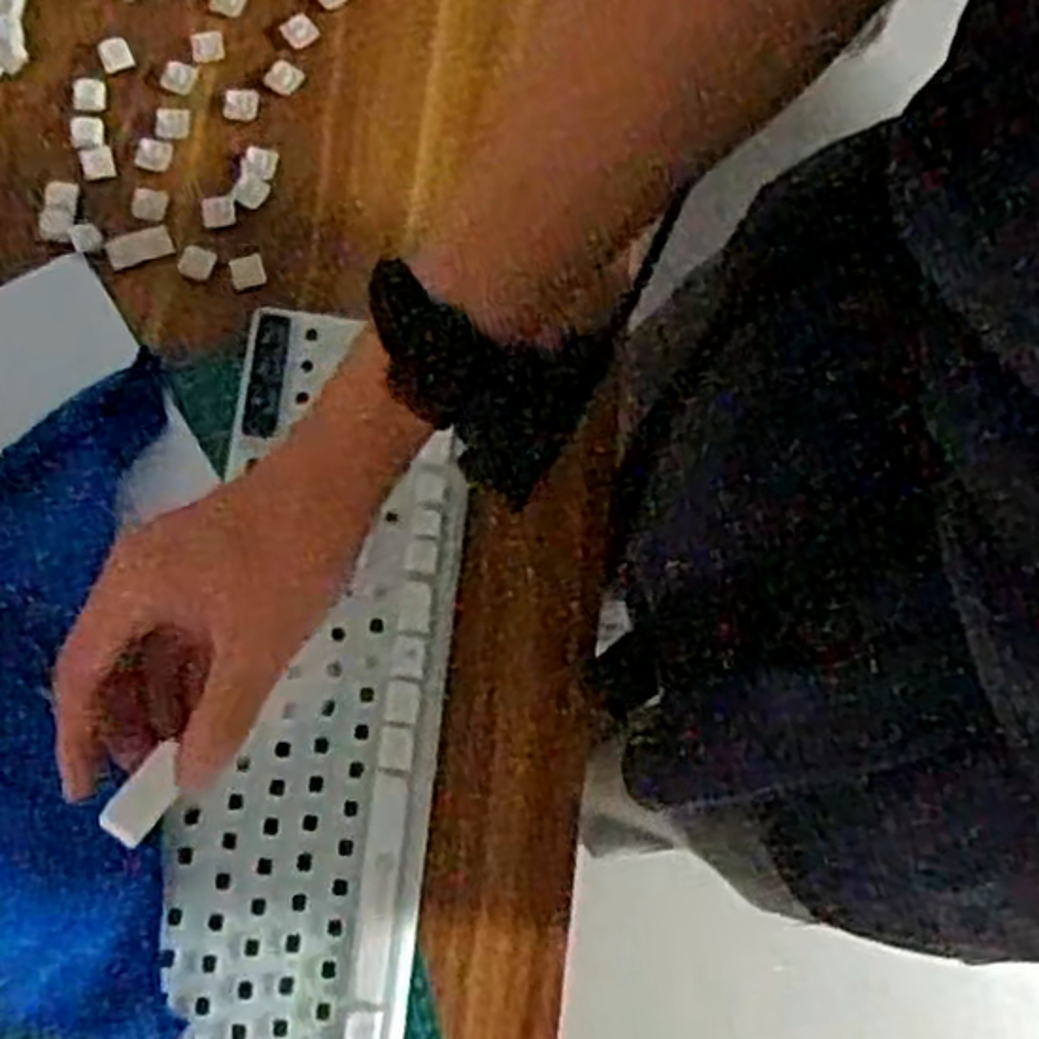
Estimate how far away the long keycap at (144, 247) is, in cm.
70.7
